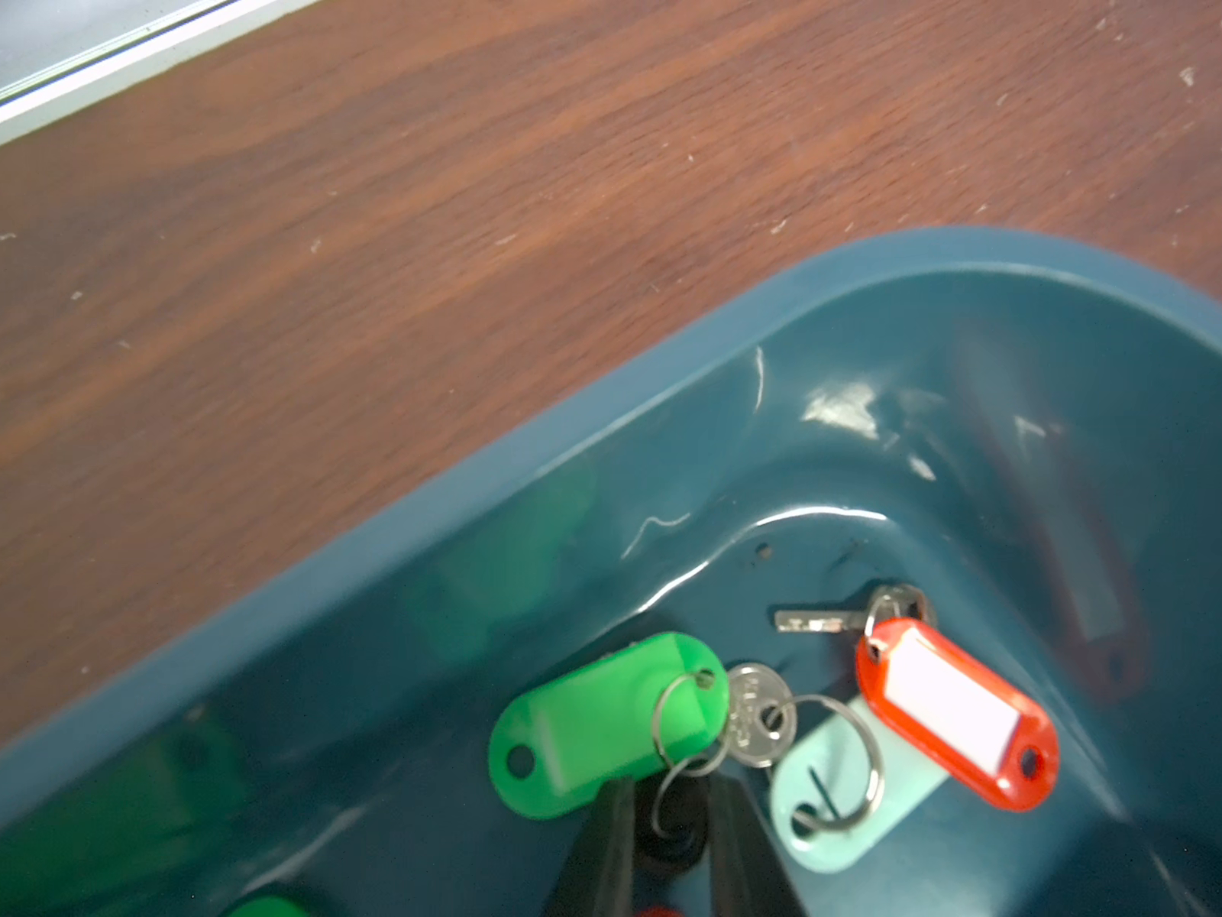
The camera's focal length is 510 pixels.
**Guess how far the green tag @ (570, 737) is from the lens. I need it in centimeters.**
Estimated at 9.7 cm.

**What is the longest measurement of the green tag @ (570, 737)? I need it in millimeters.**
47 mm or so.

